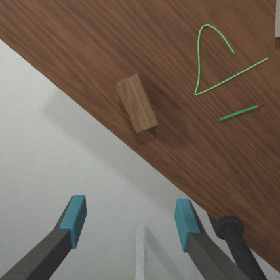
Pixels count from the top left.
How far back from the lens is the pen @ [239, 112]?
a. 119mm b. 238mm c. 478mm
c. 478mm

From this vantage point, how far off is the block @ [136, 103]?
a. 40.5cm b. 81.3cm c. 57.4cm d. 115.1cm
a. 40.5cm

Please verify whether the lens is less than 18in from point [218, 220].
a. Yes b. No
b. No

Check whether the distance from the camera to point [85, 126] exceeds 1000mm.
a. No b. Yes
b. Yes

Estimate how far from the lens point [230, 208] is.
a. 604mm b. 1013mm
a. 604mm

